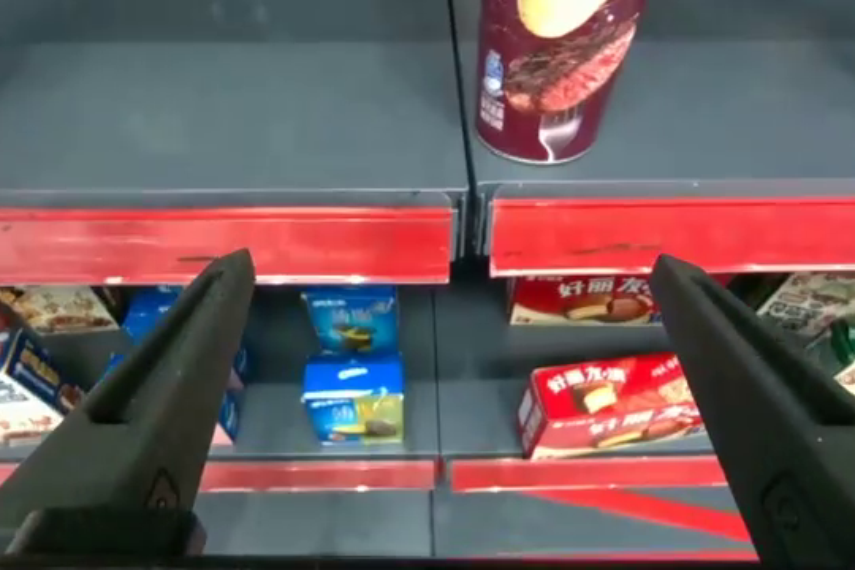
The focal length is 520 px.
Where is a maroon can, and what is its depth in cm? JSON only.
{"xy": [556, 41], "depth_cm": 21.6}
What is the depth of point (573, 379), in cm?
51.2
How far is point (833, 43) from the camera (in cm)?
32.4
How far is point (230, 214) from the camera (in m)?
0.251
